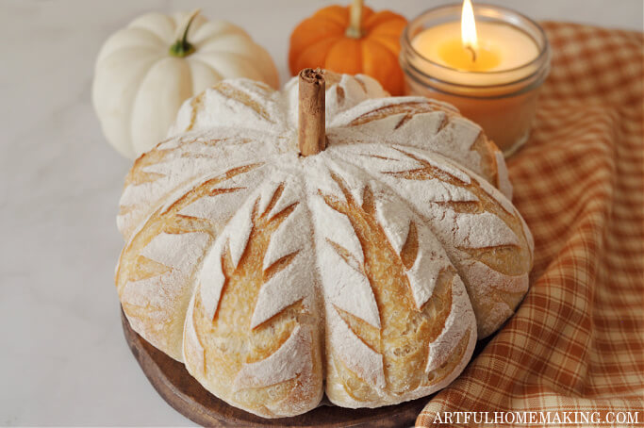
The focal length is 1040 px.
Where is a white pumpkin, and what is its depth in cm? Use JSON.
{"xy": [168, 73], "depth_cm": 67.9}
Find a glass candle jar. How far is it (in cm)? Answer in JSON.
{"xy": [481, 87], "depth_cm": 66.4}
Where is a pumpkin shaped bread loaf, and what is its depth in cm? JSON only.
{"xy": [320, 247], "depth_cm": 51.9}
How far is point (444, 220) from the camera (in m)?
0.536
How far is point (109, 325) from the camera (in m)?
0.627
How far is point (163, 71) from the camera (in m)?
0.681
